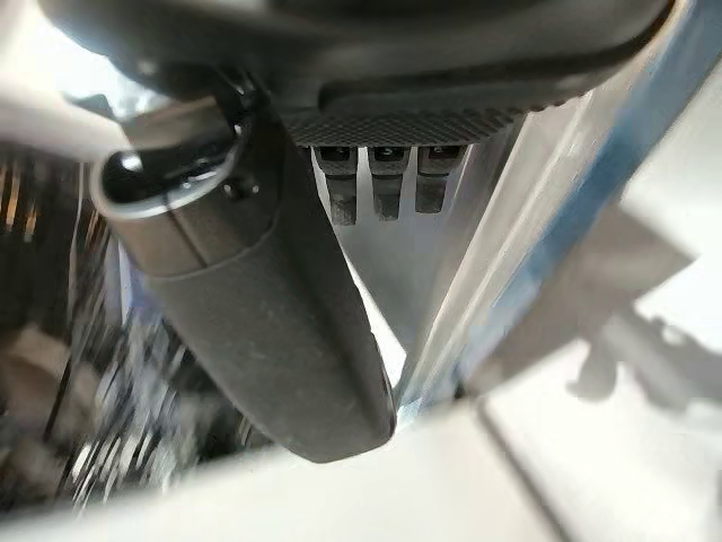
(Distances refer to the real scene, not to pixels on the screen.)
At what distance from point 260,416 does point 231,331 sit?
0.106 ft

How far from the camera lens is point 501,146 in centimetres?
16.1

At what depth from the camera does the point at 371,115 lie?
62 millimetres

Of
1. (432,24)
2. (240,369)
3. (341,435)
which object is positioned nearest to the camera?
(432,24)

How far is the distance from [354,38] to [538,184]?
17.3 cm

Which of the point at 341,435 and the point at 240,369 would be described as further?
the point at 341,435

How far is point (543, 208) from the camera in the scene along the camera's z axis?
170mm

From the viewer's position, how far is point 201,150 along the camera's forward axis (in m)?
0.048

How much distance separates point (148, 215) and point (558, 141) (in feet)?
0.489

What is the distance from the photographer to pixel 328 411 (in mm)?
86

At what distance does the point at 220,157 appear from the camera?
0.047 metres

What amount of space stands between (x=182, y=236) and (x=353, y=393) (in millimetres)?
55

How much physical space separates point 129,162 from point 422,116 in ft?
0.162

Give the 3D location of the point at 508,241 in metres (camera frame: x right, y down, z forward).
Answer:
(0.075, -0.021, 0.174)

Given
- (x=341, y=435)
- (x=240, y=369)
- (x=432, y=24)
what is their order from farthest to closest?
1. (x=341, y=435)
2. (x=240, y=369)
3. (x=432, y=24)

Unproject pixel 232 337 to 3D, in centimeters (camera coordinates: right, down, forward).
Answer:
(-2.4, 1.0, 6.4)

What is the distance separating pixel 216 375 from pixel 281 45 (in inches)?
2.41

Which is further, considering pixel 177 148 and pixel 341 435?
pixel 341 435

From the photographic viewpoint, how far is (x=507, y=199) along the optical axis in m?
0.177

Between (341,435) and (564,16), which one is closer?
(564,16)

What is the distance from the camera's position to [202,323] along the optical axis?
61 mm

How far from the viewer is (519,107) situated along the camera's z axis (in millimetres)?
62

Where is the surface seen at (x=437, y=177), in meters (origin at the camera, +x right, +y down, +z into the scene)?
(0.033, -0.045, 0.146)
